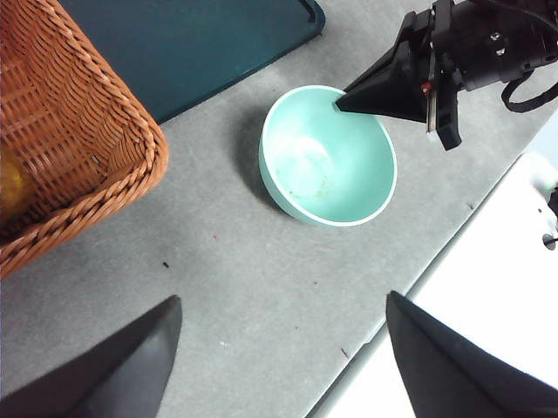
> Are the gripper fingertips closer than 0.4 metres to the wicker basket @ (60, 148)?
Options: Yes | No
Yes
